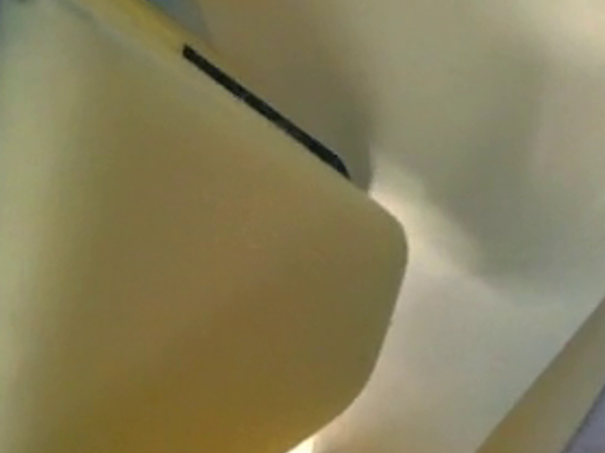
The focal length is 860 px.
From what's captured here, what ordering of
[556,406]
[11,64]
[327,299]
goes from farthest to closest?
[556,406] → [327,299] → [11,64]

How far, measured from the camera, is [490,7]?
8.0 cm

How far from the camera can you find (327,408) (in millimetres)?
64

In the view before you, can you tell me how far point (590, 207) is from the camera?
7.7cm

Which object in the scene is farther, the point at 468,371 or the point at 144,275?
the point at 468,371

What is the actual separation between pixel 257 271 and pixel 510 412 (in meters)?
0.044

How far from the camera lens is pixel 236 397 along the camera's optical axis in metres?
0.052

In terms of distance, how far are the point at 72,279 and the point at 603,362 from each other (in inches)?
2.20

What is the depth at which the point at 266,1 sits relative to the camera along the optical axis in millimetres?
96

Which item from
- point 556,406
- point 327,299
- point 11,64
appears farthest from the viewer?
point 556,406

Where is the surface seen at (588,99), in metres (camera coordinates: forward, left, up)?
(0.076, -0.026, 0.011)

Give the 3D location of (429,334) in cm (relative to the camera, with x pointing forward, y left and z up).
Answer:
(8.7, -1.3, -1.1)

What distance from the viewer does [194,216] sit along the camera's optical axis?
0.141 ft

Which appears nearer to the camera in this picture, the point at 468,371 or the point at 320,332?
the point at 320,332

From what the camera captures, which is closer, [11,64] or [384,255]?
[11,64]

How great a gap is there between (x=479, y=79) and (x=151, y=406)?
0.050 m

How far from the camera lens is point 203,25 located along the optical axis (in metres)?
0.101

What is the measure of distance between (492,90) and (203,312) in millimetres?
45

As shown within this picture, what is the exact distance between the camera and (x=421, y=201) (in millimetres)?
86

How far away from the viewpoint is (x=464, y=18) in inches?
3.23

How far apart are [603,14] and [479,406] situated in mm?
39

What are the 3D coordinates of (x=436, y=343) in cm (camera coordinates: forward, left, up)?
(8.7, -1.4, -1.2)
